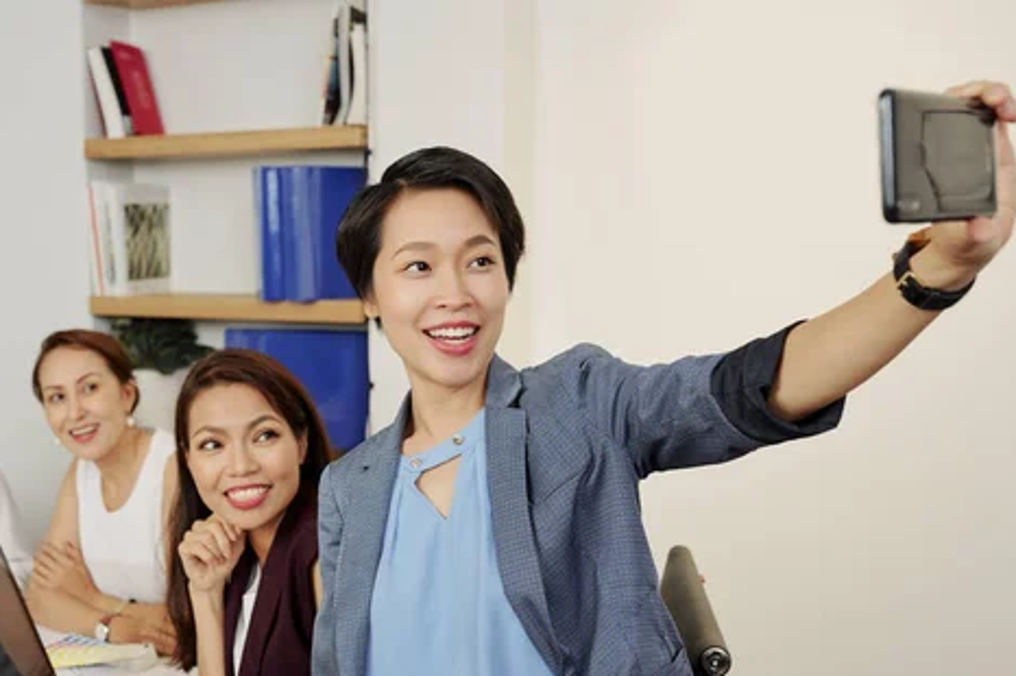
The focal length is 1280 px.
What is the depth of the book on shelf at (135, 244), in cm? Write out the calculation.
Endpoints: (129, 182), (129, 294)
Real size ≈ 32.9 cm
Size in the image = 294 − 182 = 112 px
Distance = focal length × real size ÷ size in the image = 1280 × 32.9 ÷ 112 = 376.0 cm
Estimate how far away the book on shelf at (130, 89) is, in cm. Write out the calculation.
Endpoints: (114, 40), (136, 135)
Real size ≈ 29.0 cm
Size in the image = √((136 − 114)² + (135 − 40)²) = 98 px
Distance = focal length × real size ÷ size in the image = 1280 × 29.0 ÷ 98 = 378.8 cm
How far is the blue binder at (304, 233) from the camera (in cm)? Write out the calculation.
Endpoints: (310, 165), (310, 302)
Real size ≈ 36.1 cm
Size in the image = 302 − 165 = 137 px
Distance = focal length × real size ÷ size in the image = 1280 × 36.1 ÷ 137 = 337.3 cm
